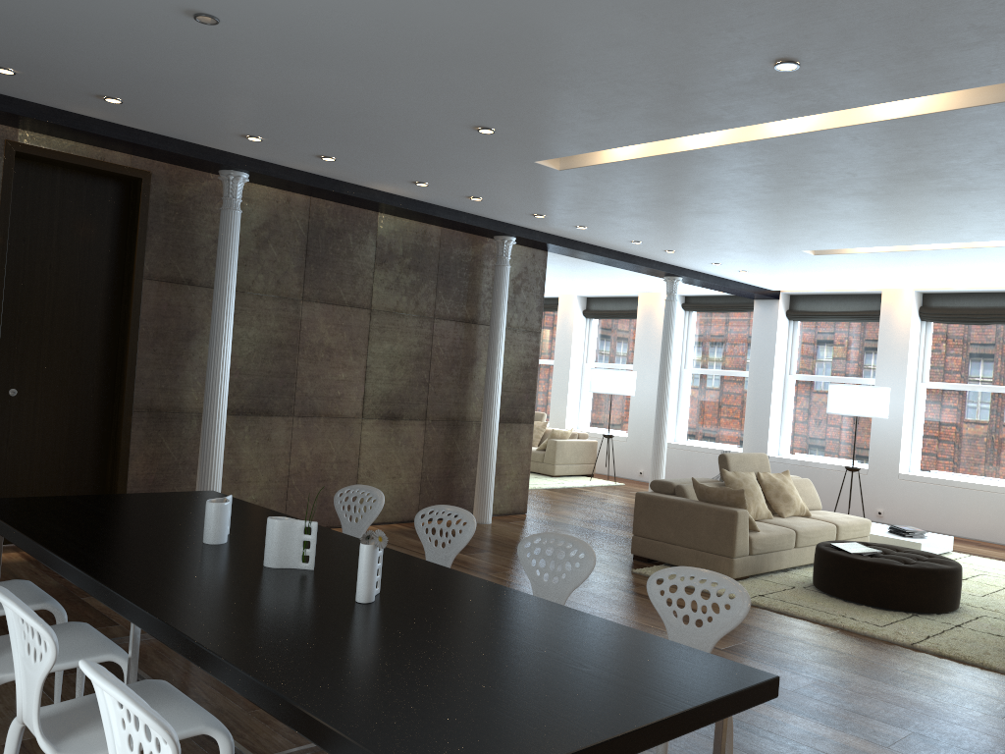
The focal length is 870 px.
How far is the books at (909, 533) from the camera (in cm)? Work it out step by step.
Edge pixels: (888, 530), (925, 535)
Actual size ≈ 38.7 cm
Apparent size = √((925 - 888)² + (535 - 530)²) = 37 px
Depth = focal length · actual size / apparent size = 870 · 38.7 / 37 = 910.0 cm
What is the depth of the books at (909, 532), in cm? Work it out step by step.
Edge pixels: (888, 529), (925, 535)
Actual size ≈ 38.5 cm
Apparent size = √((925 - 888)² + (535 - 529)²) = 37 px
Depth = focal length · actual size / apparent size = 870 · 38.5 / 37 = 905.3 cm
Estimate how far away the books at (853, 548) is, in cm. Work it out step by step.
Edge pixels: (832, 545), (881, 551)
Actual size ≈ 38.5 cm
Apparent size = √((881 - 832)² + (551 - 545)²) = 49 px
Depth = focal length · actual size / apparent size = 870 · 38.5 / 49 = 683.6 cm
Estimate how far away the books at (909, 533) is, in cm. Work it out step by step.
Edge pixels: (888, 530), (925, 536)
Actual size ≈ 38.9 cm
Apparent size = √((925 - 888)² + (536 - 530)²) = 37 px
Depth = focal length · actual size / apparent size = 870 · 38.9 / 37 = 914.7 cm
